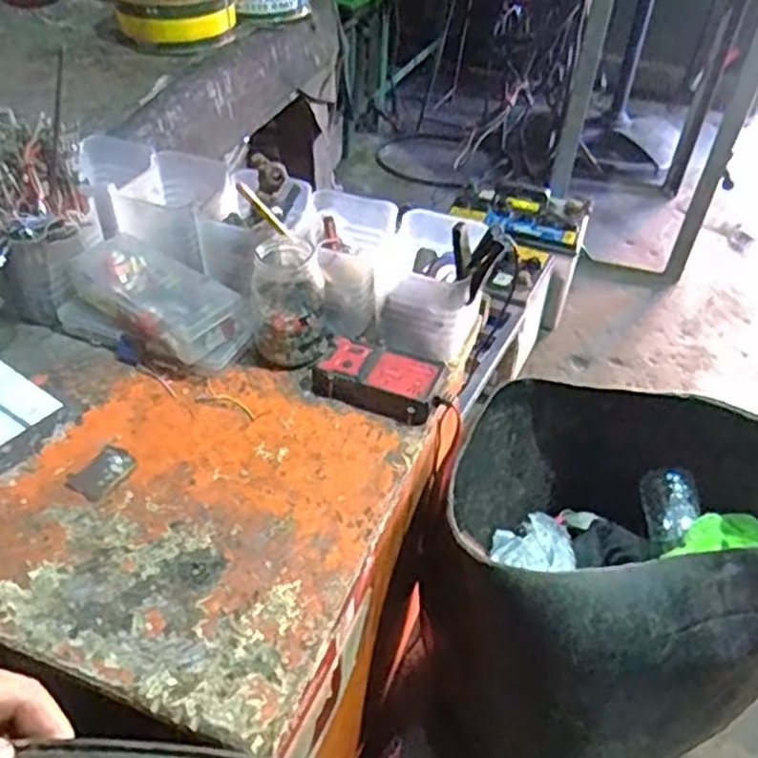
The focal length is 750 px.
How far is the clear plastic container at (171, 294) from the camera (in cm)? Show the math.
Edge pixels: (72, 260), (242, 349)
Actual size ≈ 17.6 cm
Size in the image = √((242 − 72)² + (349 − 260)²) = 192 px
Depth = focal length × actual size / size in the image = 750 × 17.6 / 192 = 68.8 cm
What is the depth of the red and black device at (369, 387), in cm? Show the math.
Edge pixels: (314, 365), (440, 400)
Actual size ≈ 11.3 cm
Size in the image = √((440 − 314)² + (400 − 365)²) = 131 px
Depth = focal length × actual size / size in the image = 750 × 11.3 / 131 = 64.7 cm
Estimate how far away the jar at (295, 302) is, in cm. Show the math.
Edge pixels: (277, 235), (292, 369)
Actual size ≈ 11.9 cm
Size in the image = √((292 − 277)² + (369 − 235)²) = 135 px
Depth = focal length × actual size / size in the image = 750 × 11.9 / 135 = 66.1 cm
